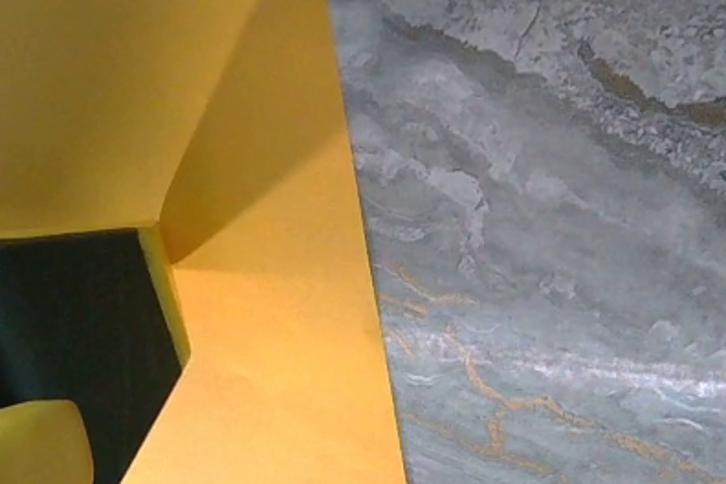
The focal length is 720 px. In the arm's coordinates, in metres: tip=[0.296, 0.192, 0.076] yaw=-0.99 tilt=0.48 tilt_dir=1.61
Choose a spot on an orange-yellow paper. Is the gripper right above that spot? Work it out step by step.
Orange-yellow paper: at (90, 48)
Where the gripper would land: (561, 275)
Offset right in the picture: about -0.123 m
Offset up in the picture: about 0.047 m
Picture right, in the arm's axes = (cos(yaw), sin(yaw)) = (cos(-0.99), sin(-0.99)) = (0.549, -0.836)
Picture up, in the arm's axes = (-sin(yaw), cos(yaw)) = (0.836, 0.549)
Move = offset right * picture right + offset up * picture up = -0.123 * (0.549, -0.836) + 0.047 * (0.836, 0.549) = (-0.028, 0.129) m
New position = tip + move = (0.296, 0.192) + (-0.028, 0.129) = (0.268, 0.321) m
Length of the move = sqrt((-0.028)^2 + 0.129^2) = 0.132 m
Lined up (within 0.02 m)? 0.132 >= 0.02, so no
